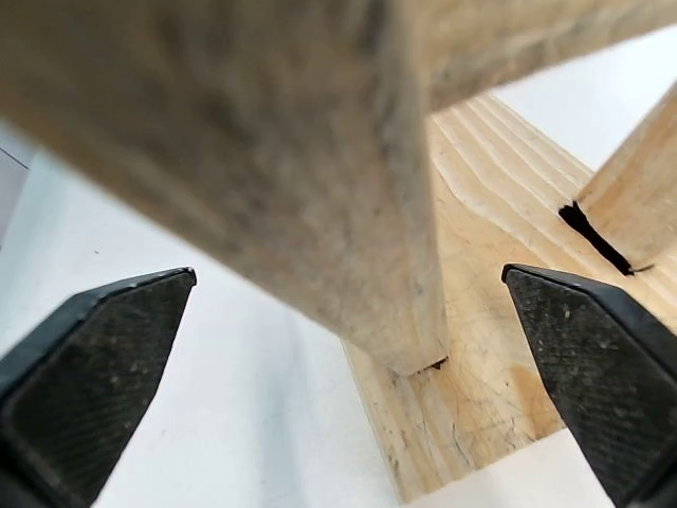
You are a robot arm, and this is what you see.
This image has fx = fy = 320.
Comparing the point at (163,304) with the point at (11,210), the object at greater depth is the point at (11,210).
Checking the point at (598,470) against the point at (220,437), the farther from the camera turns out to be the point at (220,437).
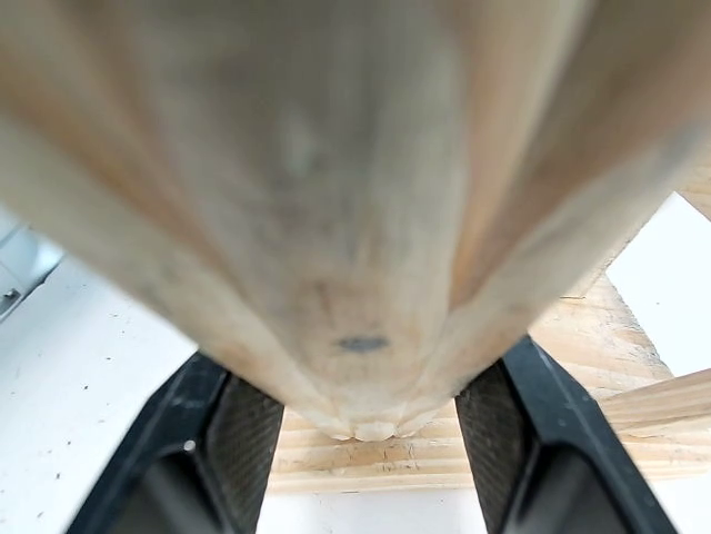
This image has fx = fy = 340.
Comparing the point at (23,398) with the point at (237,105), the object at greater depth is the point at (23,398).
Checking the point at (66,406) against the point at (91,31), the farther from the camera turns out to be the point at (66,406).
